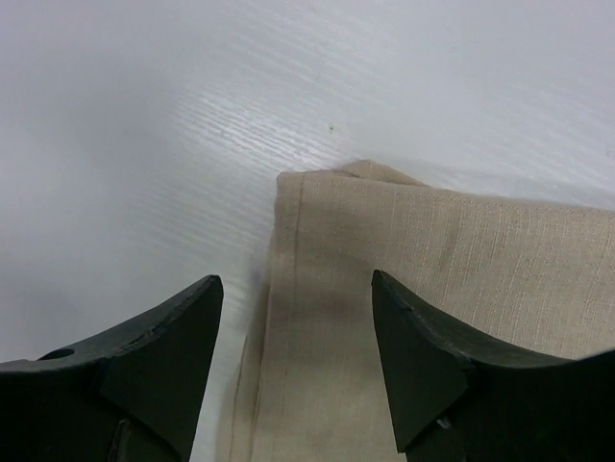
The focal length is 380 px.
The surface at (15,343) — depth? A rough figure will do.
That's 19 cm.
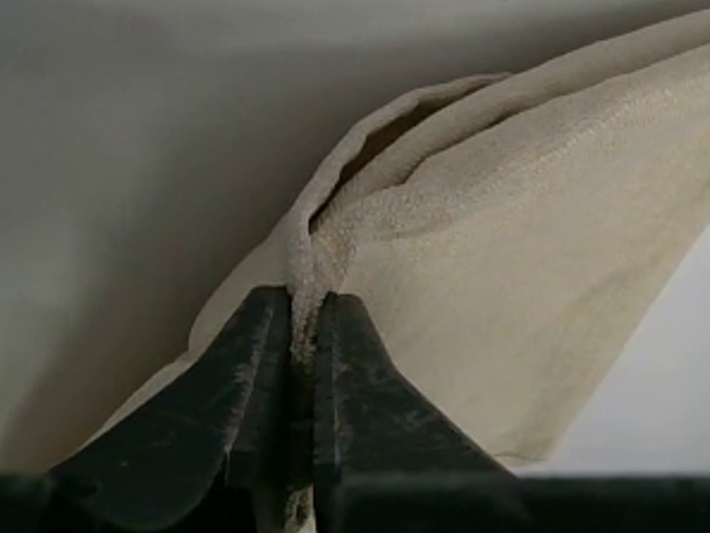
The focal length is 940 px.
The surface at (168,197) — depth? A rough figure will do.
That's 20 cm.
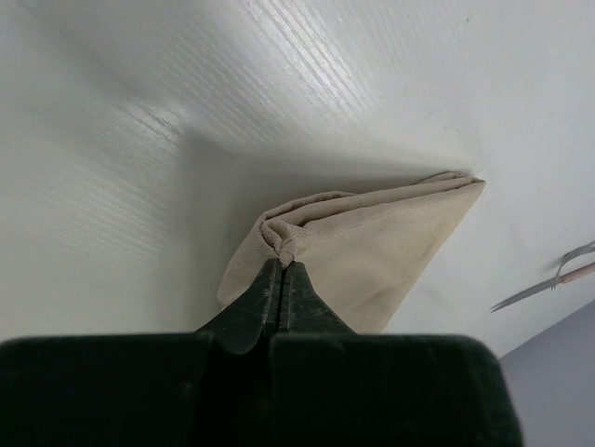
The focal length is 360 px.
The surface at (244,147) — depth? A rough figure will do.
That's 18 cm.
